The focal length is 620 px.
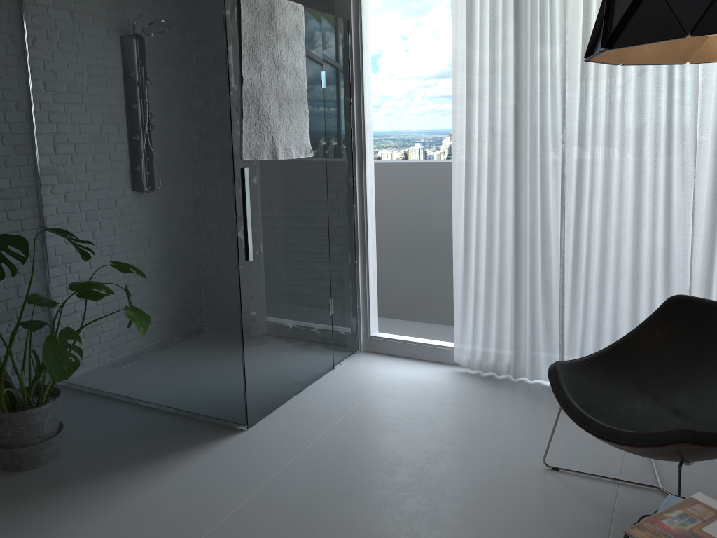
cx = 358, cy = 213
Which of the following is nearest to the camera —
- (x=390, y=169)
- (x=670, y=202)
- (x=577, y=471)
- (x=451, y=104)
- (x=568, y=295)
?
(x=577, y=471)

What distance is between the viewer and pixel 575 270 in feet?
10.7

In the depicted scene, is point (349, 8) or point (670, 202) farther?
point (349, 8)

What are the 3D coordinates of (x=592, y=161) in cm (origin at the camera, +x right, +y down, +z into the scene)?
(120, -27, 317)

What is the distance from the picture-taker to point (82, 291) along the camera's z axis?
9.78 ft

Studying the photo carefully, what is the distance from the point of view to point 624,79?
10.0ft

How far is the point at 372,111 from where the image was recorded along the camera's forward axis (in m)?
3.86

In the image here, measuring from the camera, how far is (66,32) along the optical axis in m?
3.24

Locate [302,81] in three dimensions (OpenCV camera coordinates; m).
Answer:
(-0.30, -0.71, 3.32)

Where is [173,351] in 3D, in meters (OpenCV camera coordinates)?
(-0.95, 0.71, 3.17)

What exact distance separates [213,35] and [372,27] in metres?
1.28

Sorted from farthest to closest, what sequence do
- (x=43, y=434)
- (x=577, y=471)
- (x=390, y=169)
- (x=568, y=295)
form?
(x=390, y=169) > (x=568, y=295) > (x=43, y=434) > (x=577, y=471)

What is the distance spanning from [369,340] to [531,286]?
1.16 m

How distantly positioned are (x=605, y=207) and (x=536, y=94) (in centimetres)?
69

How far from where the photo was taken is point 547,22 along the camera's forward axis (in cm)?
322

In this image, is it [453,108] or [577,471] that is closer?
[577,471]

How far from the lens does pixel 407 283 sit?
390 centimetres

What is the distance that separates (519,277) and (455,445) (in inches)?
40.9

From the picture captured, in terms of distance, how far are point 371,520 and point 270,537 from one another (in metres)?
0.37

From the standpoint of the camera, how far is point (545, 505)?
7.68ft

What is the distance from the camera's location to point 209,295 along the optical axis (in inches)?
119

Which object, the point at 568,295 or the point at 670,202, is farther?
the point at 568,295

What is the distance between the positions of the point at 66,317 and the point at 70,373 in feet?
3.49
